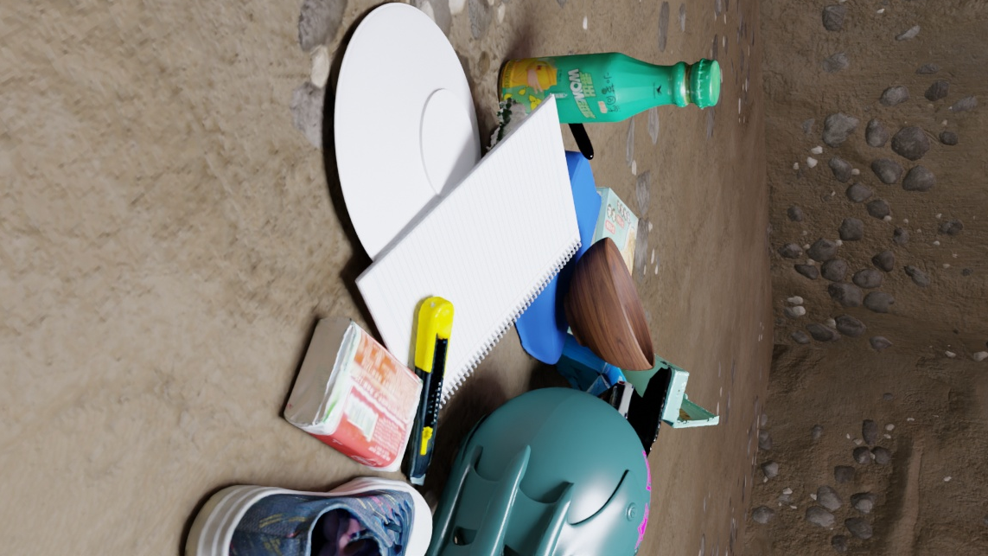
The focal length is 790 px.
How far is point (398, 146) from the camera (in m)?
0.622
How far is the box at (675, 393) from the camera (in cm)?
107.2
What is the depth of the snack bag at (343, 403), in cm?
56.6
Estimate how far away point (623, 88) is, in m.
0.745
